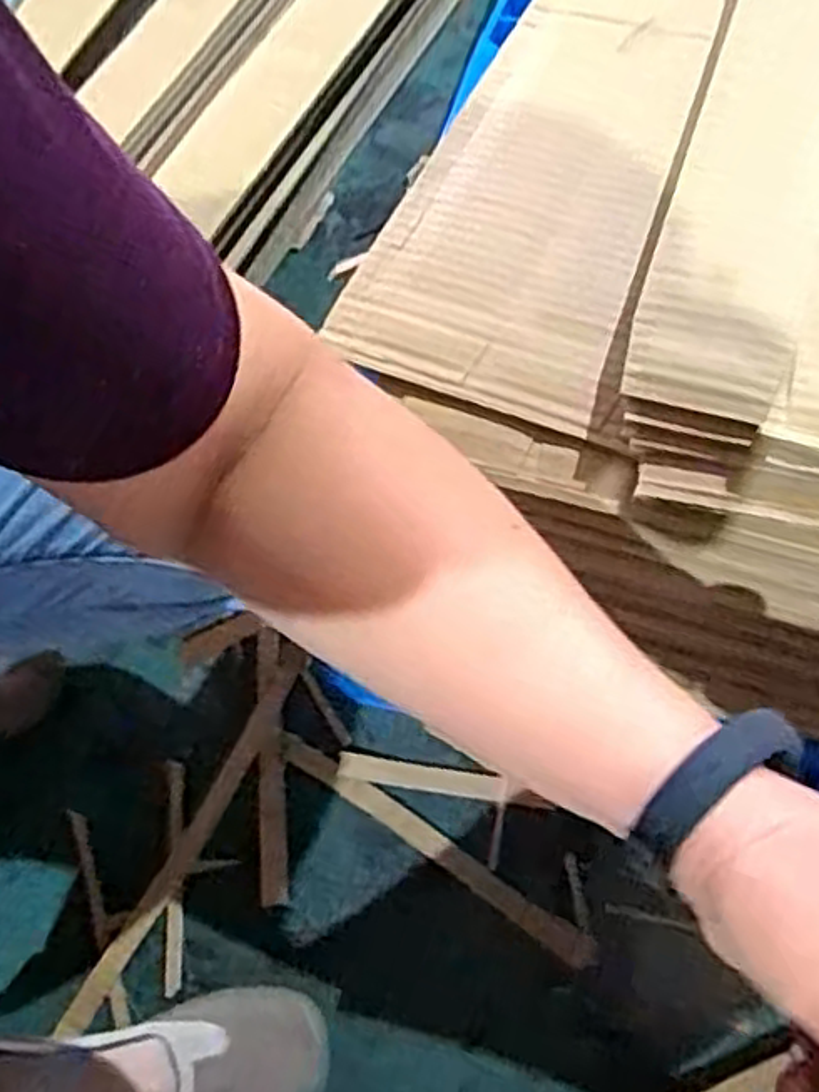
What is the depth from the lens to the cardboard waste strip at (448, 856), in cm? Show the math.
Edges: (288, 734), (595, 957)
Physical size across the line of sight ≈ 25.3 cm
Size in the image = sqrt((595 - 288)^2 + (957 - 734)^2) = 379 px
Focal length ≈ 960 px
Distance from the camera = focal length * physical size / size in the image = 960 * 25.3 / 379 = 64.1 cm
